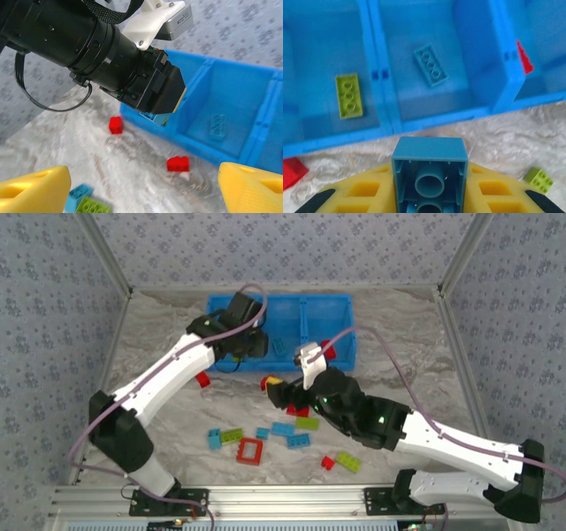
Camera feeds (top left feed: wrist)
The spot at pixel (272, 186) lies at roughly 71 mm from the camera.
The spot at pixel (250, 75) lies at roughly 413 mm from the camera.
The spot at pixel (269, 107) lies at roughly 316 mm from the camera.
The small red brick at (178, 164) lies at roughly 358 mm from the camera.
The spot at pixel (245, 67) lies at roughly 408 mm from the camera.
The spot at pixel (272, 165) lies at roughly 347 mm from the camera.
